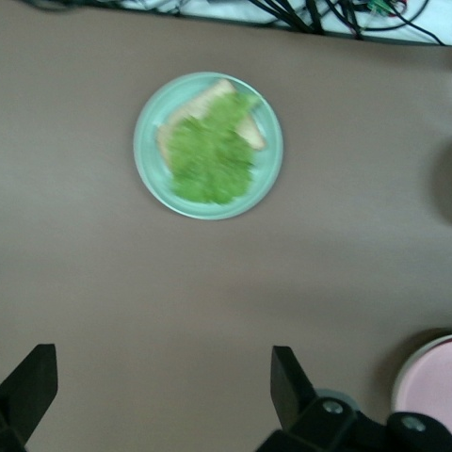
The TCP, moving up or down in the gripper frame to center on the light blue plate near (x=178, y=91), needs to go 0.22 meters up.
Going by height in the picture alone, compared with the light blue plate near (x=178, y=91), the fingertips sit lower.
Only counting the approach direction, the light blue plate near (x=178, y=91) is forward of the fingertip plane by 0.37 meters.
